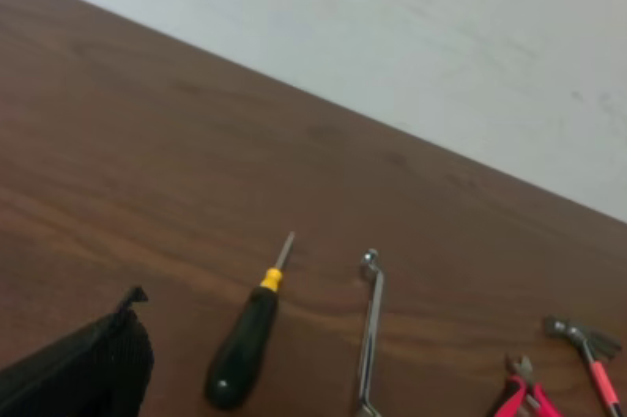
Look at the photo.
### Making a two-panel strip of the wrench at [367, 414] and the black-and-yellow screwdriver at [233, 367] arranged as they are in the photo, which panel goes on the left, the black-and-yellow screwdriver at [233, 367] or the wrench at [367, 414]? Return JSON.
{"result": "the black-and-yellow screwdriver"}

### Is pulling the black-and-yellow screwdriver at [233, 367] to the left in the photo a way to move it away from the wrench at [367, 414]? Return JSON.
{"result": "yes"}

